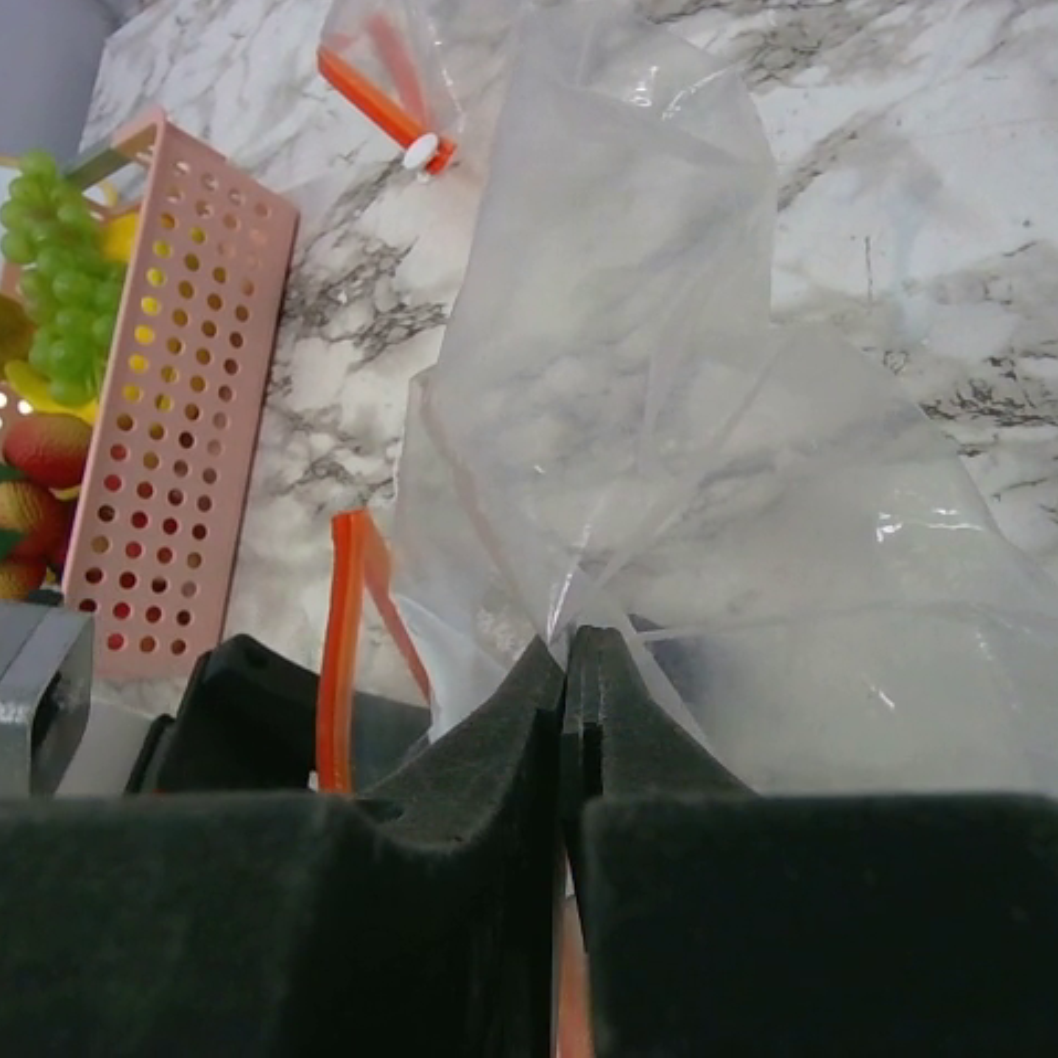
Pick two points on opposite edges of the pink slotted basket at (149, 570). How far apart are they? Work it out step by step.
Physical size ≈ 27.0 cm
Opposite edges: (148, 677), (207, 148)
Apparent size = sqrt((207 - 148)^2 + (677 - 148)^2) = 532 px
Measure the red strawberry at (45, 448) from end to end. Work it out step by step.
Physical size ≈ 3.7 cm
Opposite edges: (5, 441), (86, 456)
Apparent size = sqrt((86 - 5)^2 + (456 - 441)^2) = 82 px
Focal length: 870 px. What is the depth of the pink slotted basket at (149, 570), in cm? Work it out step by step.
Distance from the camera = focal length * physical size / apparent size = 870 * 27.0 / 532 = 44.2 cm
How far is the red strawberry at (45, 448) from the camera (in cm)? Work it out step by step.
Distance from the camera = focal length * physical size / apparent size = 870 * 3.7 / 82 = 39.3 cm
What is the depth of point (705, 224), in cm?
30.0
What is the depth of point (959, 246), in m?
0.252
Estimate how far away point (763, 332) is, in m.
0.284
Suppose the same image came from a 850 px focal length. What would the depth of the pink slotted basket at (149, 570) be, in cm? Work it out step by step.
Distance from the camera = focal length * physical size / apparent size = 850 * 27.0 / 532 = 43.1 cm
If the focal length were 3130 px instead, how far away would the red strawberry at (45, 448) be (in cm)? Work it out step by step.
Distance from the camera = focal length * physical size / apparent size = 3130 * 3.7 / 82 = 141.2 cm
